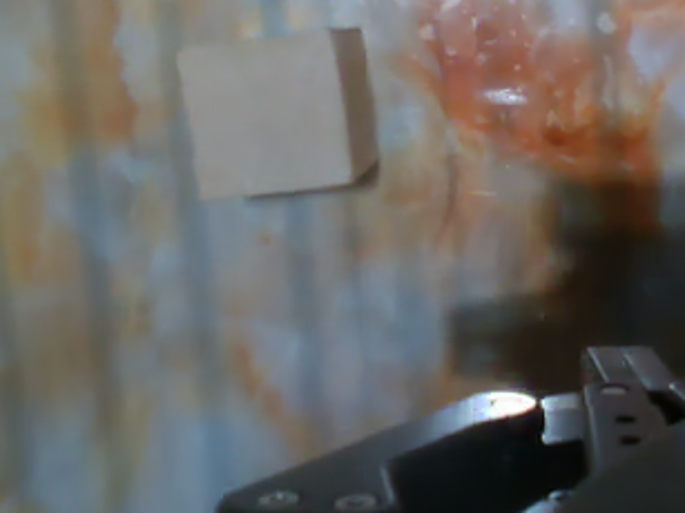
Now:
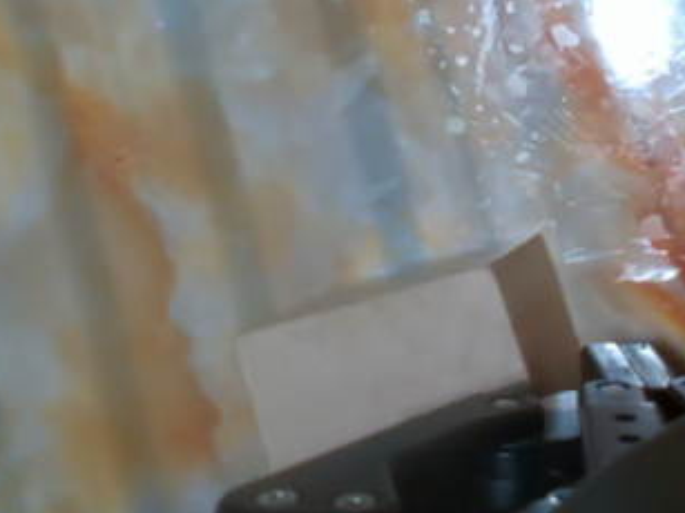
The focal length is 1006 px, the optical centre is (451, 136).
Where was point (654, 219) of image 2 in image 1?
[429, 27]
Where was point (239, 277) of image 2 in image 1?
[164, 25]
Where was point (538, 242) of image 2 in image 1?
[358, 31]
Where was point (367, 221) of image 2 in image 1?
[253, 2]
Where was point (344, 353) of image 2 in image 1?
[240, 61]
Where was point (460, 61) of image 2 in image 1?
out of view
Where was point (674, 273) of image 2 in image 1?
[436, 60]
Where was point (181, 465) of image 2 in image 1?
[109, 139]
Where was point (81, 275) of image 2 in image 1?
[53, 8]
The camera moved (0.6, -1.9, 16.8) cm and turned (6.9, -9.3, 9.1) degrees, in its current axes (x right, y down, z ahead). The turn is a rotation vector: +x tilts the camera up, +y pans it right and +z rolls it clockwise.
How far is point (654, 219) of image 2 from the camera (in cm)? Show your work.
Match in image 1: (429, 27)
Lens distortion: small
With the camera's turn undone = (429, 27) rotated by (-6.9, 9.3, -9.1) degrees = (585, 140)
Parallax in y = 140 - 219 = -79 px
Pixels from centre = 140 - 136 = 4 px
Depth = (focal length · move down - pixels from centre · move ahead) / parallax = (1006 · (-1.9) - 4 · 16.8) / (-79) = (-1911.4 - 67.2) / (-79) = -1978.6 / (-79) = 25.0 cm
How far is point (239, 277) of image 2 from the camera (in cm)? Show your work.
Match in image 1: (164, 25)
Lens distortion: small
With the camera's turn undone = (164, 25) rotated by (-6.9, 9.3, -9.1) degrees = (331, 180)
Parallax in y = 180 - 277 = -97 px
Pixels from centre = 180 - 136 = 44 px
Depth = (focal length · move down - pixels from centre · move ahead) / parallax = (1006 · (-1.9) - 44 · 16.8) / (-97) = (-1911.4 - 739.2) / (-97) = -2650.6 / (-97) = 27.3 cm
